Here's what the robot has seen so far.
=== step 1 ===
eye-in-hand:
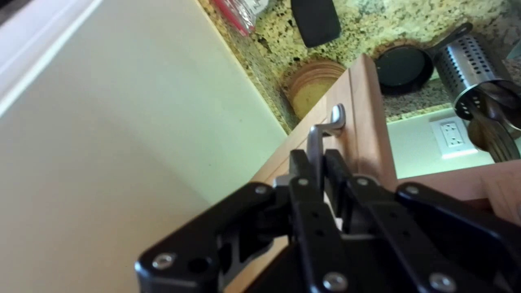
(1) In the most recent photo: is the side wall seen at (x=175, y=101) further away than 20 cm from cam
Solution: Yes.
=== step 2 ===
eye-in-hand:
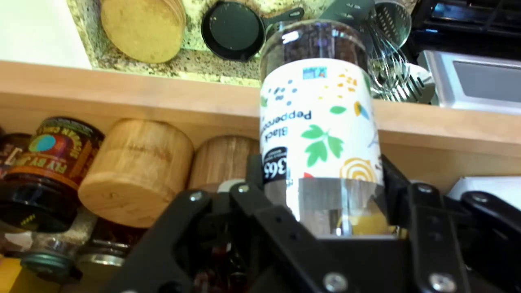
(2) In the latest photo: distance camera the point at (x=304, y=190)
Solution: 12.4 cm.
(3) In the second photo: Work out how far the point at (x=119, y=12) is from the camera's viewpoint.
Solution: 65.4 cm.
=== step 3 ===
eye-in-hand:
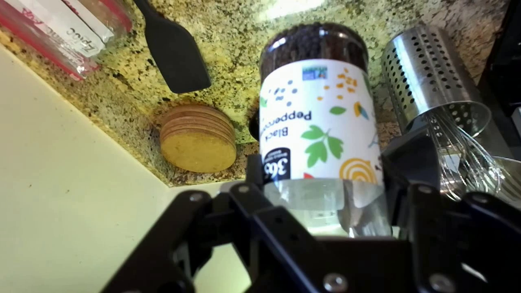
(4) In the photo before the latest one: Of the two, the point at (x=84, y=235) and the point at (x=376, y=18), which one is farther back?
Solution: The point at (x=376, y=18).
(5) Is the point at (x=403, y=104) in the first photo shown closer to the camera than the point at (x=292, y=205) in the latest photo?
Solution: No.
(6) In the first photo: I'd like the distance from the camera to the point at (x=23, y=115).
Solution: 28.6 cm.
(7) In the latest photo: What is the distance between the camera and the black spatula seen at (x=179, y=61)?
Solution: 58.1 cm.
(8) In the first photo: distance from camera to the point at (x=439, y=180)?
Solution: 36.1 cm.
